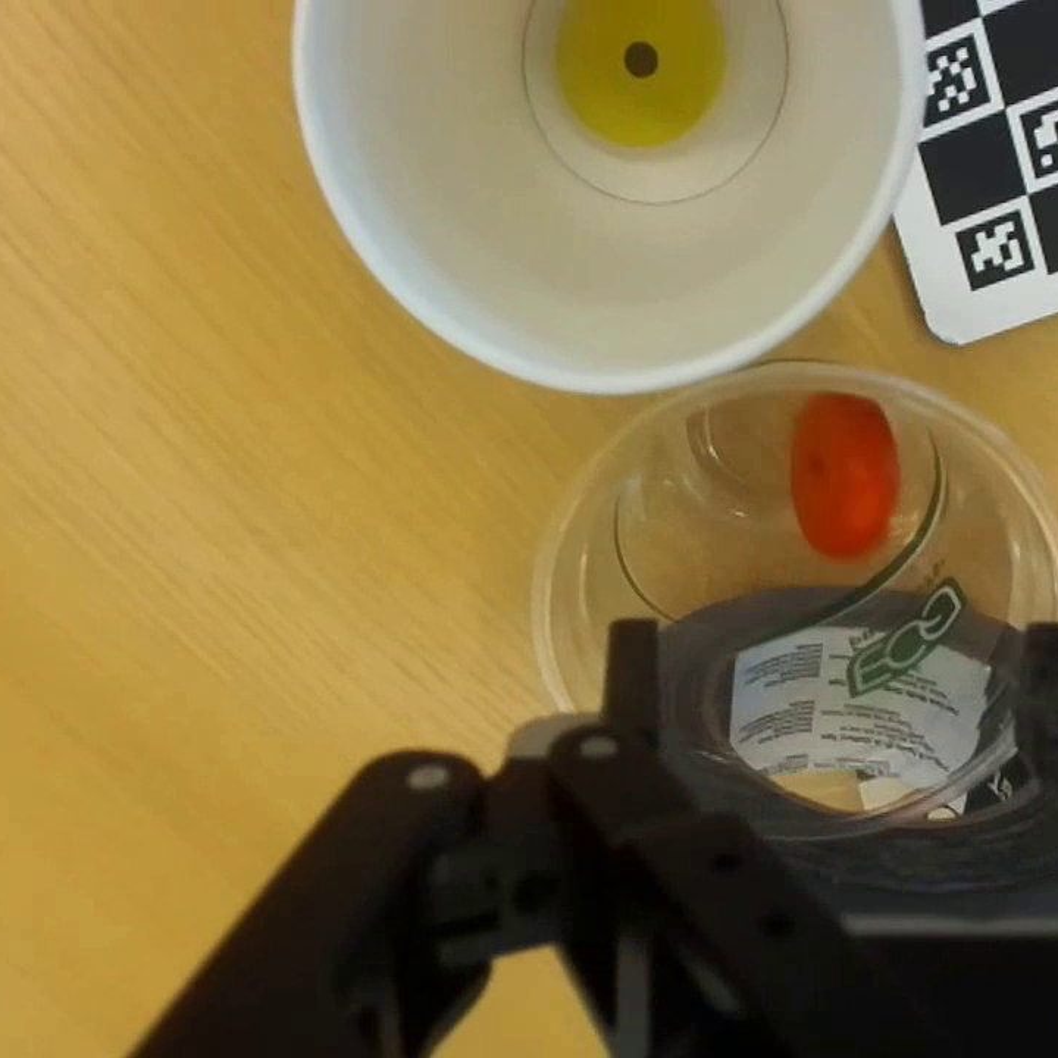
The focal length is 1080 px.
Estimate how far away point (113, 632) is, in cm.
33.8
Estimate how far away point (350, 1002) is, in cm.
8.6
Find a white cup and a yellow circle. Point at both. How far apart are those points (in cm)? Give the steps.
White cup: pixel (614, 266), depth ≈ 21.8 cm
Yellow circle: pixel (639, 46), depth ≈ 24.0 cm
Difference in the image plane ≈ 5.5 cm
Depth difference = 24.0 - 21.8 = 2.2 cm
Distance = √(difference in the image plane² + depth difference²) = √(5.5² + 2.2²) = 5.9 cm
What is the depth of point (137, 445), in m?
0.31
